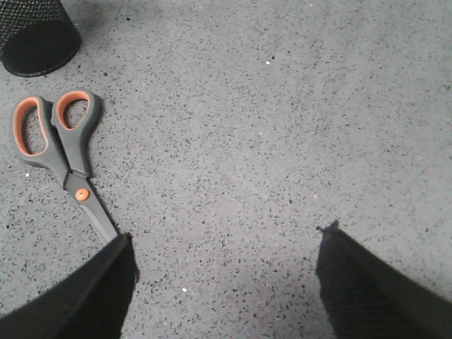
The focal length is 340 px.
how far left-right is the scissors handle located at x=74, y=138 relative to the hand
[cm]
left 12.9 centimeters
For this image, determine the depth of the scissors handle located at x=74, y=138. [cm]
29.5 centimeters
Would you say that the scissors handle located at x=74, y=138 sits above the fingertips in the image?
yes
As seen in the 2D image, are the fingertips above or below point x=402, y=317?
above
